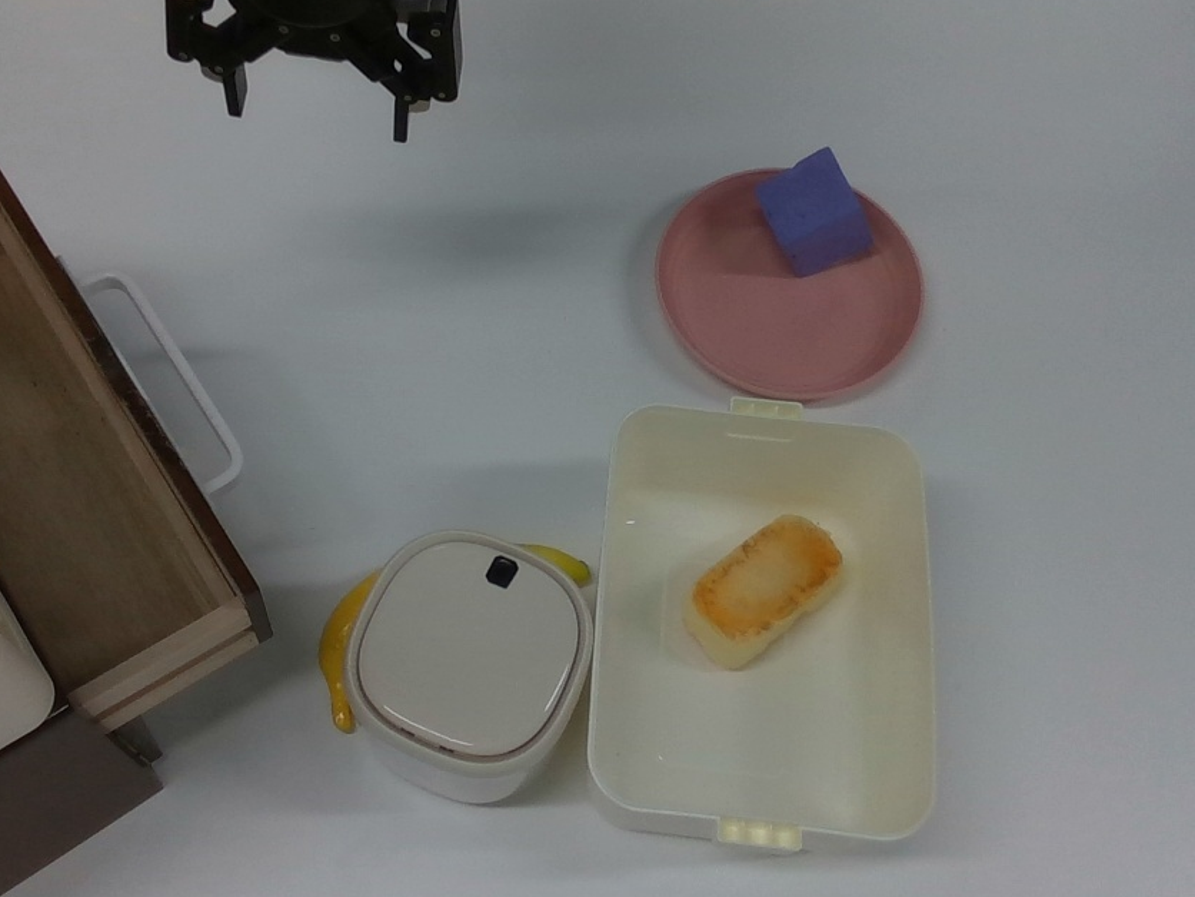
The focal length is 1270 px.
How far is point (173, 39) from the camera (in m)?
0.651
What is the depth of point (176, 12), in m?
0.632
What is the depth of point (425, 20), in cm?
62.2
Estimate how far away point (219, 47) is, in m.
0.658
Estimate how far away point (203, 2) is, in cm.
62.9
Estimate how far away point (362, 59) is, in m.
0.642
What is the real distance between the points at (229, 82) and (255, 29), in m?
0.053
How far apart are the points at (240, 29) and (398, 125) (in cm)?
9.7
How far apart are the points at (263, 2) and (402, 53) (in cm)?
10.2
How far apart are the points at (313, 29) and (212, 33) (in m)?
0.067
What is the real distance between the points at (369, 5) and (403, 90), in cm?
7.1
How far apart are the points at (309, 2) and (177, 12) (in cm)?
9.2
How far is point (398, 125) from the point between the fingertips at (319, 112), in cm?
5.0
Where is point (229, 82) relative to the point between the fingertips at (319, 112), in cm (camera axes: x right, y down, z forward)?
-4.3, -0.7, -3.4
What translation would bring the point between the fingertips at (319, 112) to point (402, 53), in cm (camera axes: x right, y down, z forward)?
5.0, -2.0, -4.3
